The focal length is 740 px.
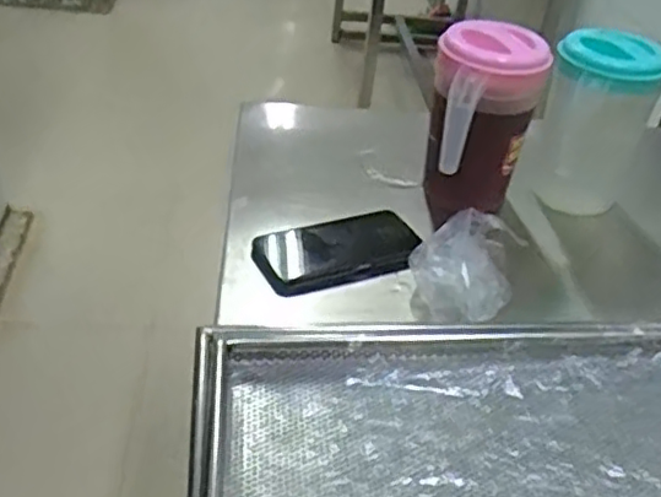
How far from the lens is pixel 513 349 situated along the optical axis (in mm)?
610

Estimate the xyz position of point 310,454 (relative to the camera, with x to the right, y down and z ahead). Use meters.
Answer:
(-0.014, 0.147, 0.529)

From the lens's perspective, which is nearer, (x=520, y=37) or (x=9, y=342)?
(x=520, y=37)

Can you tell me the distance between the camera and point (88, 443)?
1.829m

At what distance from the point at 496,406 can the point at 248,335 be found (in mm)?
202

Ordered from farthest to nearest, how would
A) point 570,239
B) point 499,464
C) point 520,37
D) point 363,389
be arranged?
point 570,239, point 520,37, point 363,389, point 499,464

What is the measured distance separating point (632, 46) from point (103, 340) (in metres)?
1.466

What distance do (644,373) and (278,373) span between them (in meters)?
0.298

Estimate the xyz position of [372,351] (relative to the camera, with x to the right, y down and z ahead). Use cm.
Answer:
(3.4, 8.3, 59.8)

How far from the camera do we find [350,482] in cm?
51.0

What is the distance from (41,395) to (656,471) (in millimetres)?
1605

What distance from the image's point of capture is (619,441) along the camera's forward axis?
0.546 m

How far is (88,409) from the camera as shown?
72.43 inches

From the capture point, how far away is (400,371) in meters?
0.590

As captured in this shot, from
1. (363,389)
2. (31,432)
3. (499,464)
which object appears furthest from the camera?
(31,432)

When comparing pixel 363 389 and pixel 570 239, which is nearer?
pixel 363 389

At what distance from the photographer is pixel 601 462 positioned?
1.736 feet

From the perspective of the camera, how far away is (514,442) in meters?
0.541

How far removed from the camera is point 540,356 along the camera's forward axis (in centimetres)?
60.7

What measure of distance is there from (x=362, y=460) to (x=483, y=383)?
0.125m

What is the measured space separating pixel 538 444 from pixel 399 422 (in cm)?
10.3

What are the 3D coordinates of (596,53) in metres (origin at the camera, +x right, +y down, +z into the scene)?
(0.282, -0.207, 0.784)

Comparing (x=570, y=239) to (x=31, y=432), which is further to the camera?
(x=31, y=432)
